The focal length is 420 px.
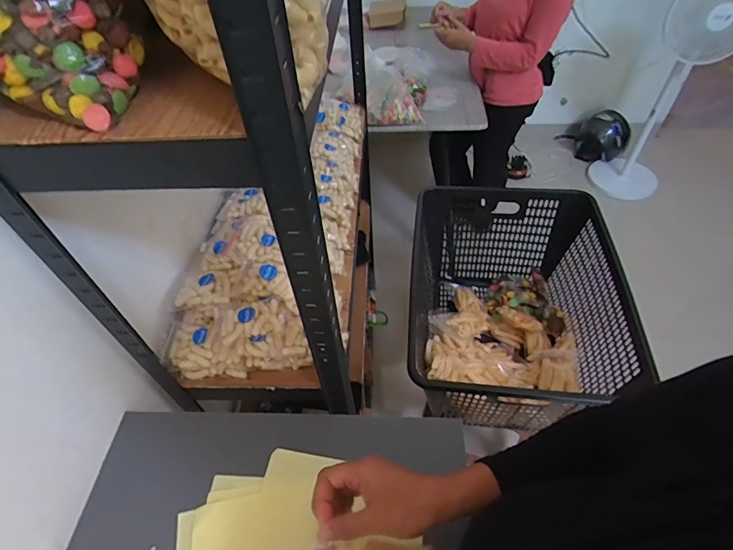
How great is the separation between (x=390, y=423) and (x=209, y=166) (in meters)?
0.422

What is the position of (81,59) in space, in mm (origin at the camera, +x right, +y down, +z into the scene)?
(-221, -167, 328)

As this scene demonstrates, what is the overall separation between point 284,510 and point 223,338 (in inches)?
10.47

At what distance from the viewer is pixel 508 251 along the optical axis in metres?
1.153

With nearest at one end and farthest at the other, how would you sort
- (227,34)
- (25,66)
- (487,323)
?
(227,34)
(25,66)
(487,323)

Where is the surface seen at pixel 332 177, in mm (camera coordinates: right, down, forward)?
(-72, -208, 902)

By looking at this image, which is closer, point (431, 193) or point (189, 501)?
point (189, 501)

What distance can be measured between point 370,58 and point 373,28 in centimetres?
69.5

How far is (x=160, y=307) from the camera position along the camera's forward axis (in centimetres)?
70.9

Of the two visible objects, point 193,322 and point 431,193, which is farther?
point 431,193

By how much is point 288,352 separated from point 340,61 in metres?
1.197

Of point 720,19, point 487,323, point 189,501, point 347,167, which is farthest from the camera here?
point 720,19

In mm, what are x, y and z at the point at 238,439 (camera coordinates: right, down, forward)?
(-176, 225, 579)

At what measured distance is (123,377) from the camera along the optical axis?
0.618 meters

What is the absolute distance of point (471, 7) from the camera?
1302mm

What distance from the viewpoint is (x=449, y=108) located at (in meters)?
1.284

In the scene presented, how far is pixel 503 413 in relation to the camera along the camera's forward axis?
0.877 m

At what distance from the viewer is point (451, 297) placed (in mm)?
1168

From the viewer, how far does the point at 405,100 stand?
1236 millimetres

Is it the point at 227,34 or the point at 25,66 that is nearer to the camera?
the point at 227,34

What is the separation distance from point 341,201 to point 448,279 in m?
0.474

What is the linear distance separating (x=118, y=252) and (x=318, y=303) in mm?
323

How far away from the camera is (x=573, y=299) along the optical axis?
102.2 cm
